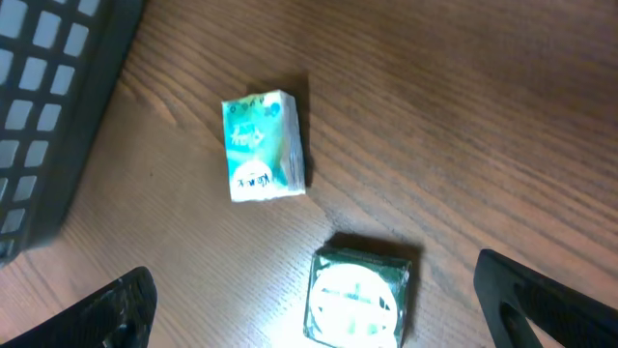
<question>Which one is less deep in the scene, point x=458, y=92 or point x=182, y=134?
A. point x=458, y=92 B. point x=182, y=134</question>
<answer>A. point x=458, y=92</answer>
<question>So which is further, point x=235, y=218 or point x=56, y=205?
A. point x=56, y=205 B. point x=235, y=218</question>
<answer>A. point x=56, y=205</answer>
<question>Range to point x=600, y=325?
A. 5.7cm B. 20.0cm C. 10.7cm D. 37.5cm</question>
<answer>A. 5.7cm</answer>
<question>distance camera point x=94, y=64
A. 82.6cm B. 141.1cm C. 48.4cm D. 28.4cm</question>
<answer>D. 28.4cm</answer>
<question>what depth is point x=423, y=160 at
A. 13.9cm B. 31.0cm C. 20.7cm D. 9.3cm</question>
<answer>C. 20.7cm</answer>
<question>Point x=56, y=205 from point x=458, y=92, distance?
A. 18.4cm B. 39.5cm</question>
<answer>B. 39.5cm</answer>
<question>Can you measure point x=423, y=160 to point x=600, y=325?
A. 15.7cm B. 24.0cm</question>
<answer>A. 15.7cm</answer>
